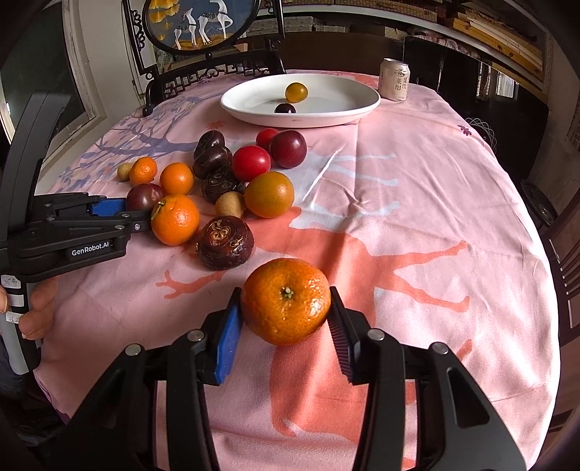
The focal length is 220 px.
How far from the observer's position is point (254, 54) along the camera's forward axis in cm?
43.3

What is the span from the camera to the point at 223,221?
6.03 inches

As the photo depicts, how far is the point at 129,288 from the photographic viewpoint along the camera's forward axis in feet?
0.47

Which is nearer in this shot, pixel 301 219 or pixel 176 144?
pixel 301 219

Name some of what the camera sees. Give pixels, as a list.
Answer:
- white plate [254,111]

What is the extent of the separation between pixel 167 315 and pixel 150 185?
11.8 centimetres

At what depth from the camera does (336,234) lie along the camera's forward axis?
16.3 cm

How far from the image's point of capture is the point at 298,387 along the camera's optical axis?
3.94 inches

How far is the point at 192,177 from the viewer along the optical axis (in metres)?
0.20

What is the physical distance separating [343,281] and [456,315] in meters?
0.09

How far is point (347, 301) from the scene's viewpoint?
5.10 inches

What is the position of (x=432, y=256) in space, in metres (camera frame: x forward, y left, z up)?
(0.143, -0.110, -0.015)

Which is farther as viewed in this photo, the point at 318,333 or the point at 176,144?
the point at 176,144

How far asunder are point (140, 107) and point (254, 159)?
2.088 feet

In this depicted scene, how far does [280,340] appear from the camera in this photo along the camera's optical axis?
0.10 meters

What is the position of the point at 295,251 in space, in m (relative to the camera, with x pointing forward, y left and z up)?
(0.158, -0.006, -0.011)

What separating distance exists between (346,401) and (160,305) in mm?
135

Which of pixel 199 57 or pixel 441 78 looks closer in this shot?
pixel 199 57
